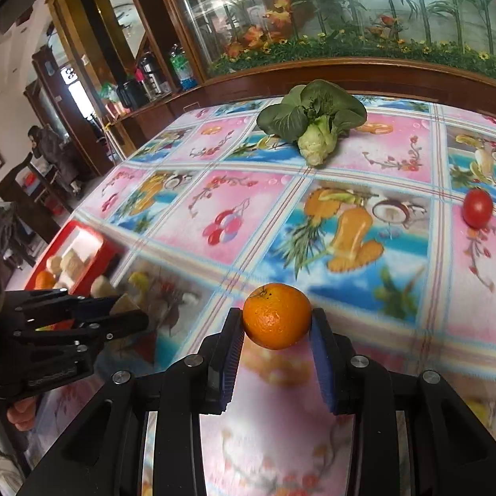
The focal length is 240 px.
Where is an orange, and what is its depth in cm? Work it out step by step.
Pixel: (276, 322)
Endpoints: (242, 316), (311, 316)
Size in pixels = 311 - 242 = 69 px
Physical size ≈ 3.3 cm
Distance = focal length * physical size / size in pixels = 240 * 3.3 / 69 = 11.5 cm
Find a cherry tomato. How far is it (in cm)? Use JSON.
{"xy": [477, 207], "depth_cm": 14.2}
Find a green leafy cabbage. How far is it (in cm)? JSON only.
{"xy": [311, 121], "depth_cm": 23.2}
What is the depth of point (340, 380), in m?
0.071
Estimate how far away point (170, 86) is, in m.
1.191
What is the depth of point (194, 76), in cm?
107.9
